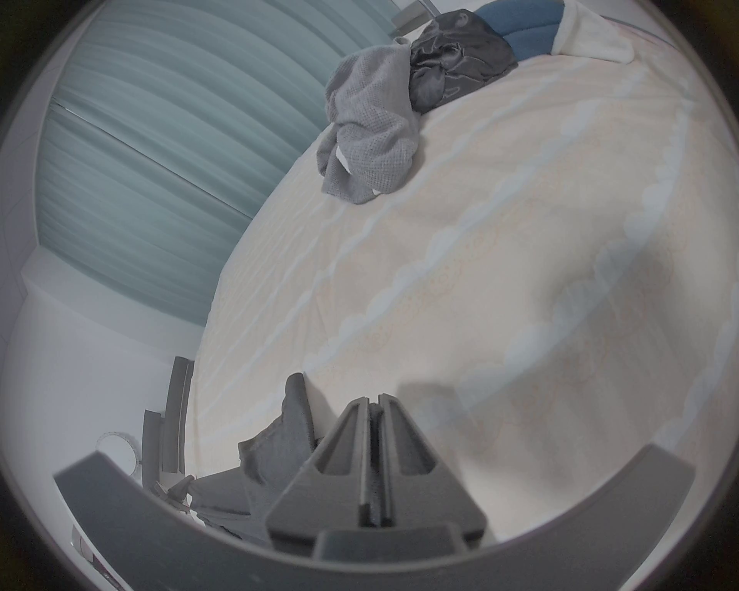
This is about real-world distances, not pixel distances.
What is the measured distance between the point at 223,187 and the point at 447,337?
160.4 cm

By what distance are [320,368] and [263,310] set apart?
189mm

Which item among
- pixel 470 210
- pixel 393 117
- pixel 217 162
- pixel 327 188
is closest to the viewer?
pixel 470 210

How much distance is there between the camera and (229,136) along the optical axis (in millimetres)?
848

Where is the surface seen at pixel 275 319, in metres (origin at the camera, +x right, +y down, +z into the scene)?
(-0.123, 0.030, 0.245)

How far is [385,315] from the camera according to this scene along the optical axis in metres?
0.130

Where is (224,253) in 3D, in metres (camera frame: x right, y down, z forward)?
(-1.208, -0.355, 1.428)

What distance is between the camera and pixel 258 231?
65.6 centimetres

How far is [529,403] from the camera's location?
2.49 inches

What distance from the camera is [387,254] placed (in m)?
0.150

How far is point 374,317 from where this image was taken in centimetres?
13.6

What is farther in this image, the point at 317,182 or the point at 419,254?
the point at 317,182

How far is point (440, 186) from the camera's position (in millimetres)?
140

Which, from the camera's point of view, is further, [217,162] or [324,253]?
[217,162]

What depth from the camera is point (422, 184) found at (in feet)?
0.507

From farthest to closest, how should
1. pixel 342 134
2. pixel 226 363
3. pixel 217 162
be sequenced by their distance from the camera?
pixel 217 162 > pixel 226 363 > pixel 342 134

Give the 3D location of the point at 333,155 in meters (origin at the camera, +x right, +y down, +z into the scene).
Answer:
(-0.046, -0.181, 0.223)

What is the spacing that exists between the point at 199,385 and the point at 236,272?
0.422m

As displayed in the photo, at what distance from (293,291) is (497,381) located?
22.2cm

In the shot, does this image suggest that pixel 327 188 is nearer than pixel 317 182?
Yes

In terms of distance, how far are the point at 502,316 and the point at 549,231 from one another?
0.052 metres

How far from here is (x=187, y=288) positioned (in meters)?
1.537

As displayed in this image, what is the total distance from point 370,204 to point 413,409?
18.4cm
